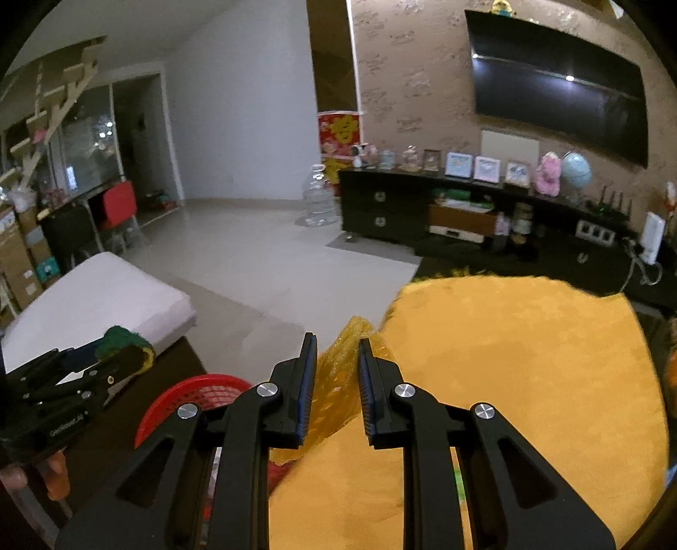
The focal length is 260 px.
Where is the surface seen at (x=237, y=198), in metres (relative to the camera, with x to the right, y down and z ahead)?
(-1.028, -0.833, 2.501)

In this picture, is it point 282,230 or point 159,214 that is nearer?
point 282,230

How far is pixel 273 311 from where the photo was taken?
1.06 meters

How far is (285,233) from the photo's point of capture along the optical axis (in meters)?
1.74

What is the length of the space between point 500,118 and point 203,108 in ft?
8.93

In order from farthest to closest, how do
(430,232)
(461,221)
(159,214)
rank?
1. (159,214)
2. (430,232)
3. (461,221)

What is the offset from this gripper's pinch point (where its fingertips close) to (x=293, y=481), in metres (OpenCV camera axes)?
(-0.044, 0.167, 0.072)

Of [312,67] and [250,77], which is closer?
[312,67]

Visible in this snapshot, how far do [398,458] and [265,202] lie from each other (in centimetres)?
238.4

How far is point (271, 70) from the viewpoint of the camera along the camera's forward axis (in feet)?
5.11

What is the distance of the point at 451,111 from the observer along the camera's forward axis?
118.8 cm

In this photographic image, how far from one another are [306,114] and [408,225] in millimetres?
1177

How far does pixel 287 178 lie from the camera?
2066mm

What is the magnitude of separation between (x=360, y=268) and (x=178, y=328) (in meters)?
0.94

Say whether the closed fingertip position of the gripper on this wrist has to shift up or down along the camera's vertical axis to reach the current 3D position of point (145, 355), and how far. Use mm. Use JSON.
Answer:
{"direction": "down", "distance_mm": 22}

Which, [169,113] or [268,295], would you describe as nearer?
[268,295]

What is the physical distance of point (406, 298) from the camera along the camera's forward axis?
43.9cm

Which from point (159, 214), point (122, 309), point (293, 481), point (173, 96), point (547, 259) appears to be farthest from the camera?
point (159, 214)

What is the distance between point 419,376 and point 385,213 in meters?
1.11

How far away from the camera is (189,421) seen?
5.8 centimetres

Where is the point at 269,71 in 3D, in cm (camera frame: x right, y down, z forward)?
(-53.6, -167.1, 156.4)

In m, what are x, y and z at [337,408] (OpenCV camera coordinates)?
(0.000, 0.060, 0.111)

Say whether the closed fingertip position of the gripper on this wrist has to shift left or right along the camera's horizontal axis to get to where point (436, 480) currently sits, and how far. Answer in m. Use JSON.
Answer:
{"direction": "right", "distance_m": 0.022}

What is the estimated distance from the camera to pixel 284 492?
191mm

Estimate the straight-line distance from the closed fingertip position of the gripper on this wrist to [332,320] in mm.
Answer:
857

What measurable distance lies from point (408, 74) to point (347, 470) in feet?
5.81

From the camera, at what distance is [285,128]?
180.5 cm
